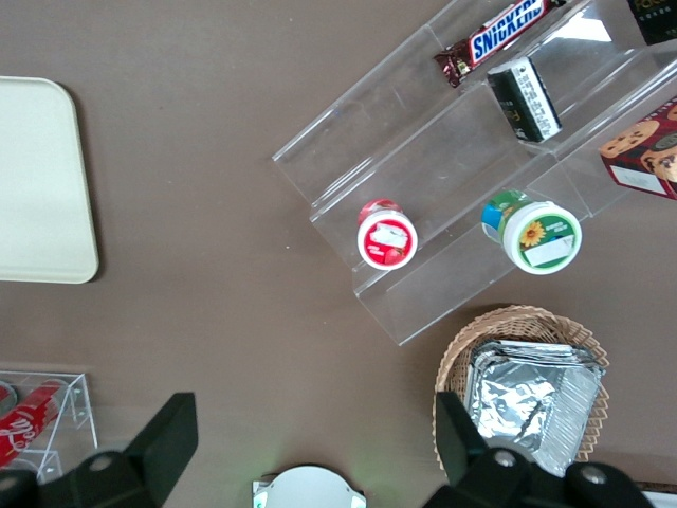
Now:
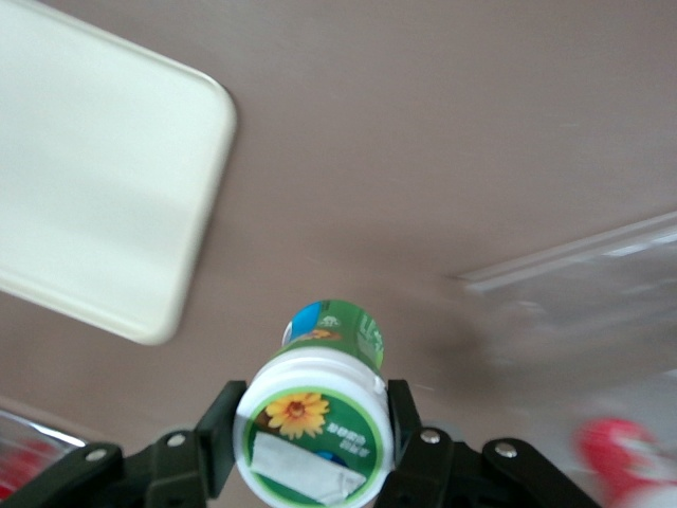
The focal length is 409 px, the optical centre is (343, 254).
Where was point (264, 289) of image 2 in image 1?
[143, 214]
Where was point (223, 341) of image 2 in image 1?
[133, 262]
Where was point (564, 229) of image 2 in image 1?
[318, 93]
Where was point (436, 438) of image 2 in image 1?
on the gripper
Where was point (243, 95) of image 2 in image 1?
[69, 82]
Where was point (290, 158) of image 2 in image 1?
[118, 114]
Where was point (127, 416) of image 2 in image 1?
[94, 344]
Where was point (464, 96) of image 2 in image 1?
[208, 27]
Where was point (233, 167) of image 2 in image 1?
[85, 135]
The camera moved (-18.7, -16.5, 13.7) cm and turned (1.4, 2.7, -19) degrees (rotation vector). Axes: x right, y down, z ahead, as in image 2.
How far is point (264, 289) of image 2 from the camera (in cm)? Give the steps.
Match in image 1: (143, 214)
Lens distortion: small
With the camera's turn undone = (143, 214) rotated by (-1.4, -2.7, 19) degrees = (143, 156)
Shift in y = 156 - 289 = -133 px
Pixels from centre = 156 - 254 = -98 px
Depth = (focal length * move down - pixels from centre * move ahead) / shift = (409 * (-16.5) - (-98) * 13.7) / (-133) = (-6748.5 - (-1342.6)) / (-133) = -5405.9 / (-133) = 40.6 cm
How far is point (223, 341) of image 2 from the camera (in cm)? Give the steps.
Match in image 1: (133, 262)
Lens distortion: small
With the camera's turn undone = (133, 262) rotated by (-1.4, -2.7, 19) degrees = (116, 198)
Shift in y = 198 - 341 = -143 px
Pixels from centre = 198 - 254 = -56 px
Depth = (focal length * move down - pixels from centre * move ahead) / shift = (409 * (-16.5) - (-56) * 13.7) / (-143) = (-6748.5 - (-767.2)) / (-143) = -5981.3 / (-143) = 41.8 cm
